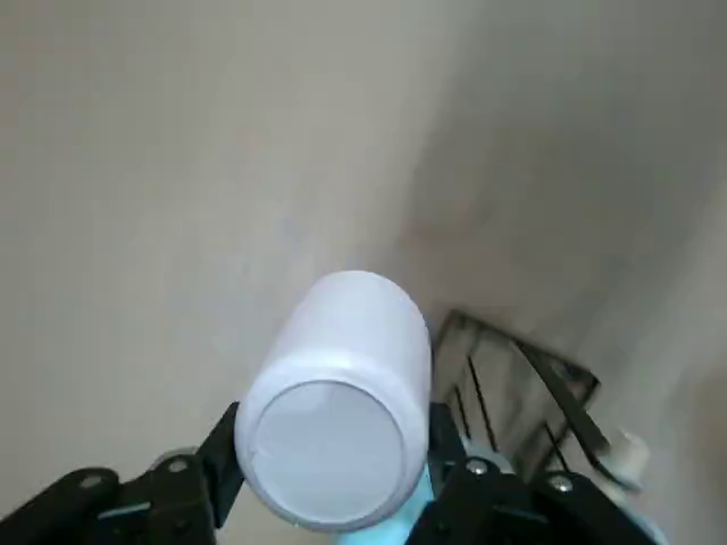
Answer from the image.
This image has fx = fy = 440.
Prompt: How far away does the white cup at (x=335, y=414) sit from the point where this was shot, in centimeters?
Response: Roughly 12.1 centimeters.

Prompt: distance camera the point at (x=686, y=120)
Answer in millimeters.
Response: Roughly 329 millimeters.

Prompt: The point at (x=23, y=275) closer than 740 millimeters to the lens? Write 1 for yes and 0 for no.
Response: 1

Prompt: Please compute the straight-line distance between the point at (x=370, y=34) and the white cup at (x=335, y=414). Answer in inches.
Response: Roughly 12.3 inches.

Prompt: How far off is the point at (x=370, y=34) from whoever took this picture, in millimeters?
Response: Roughly 338 millimeters.

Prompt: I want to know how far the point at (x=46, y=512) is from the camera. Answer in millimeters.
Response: Roughly 89 millimeters.

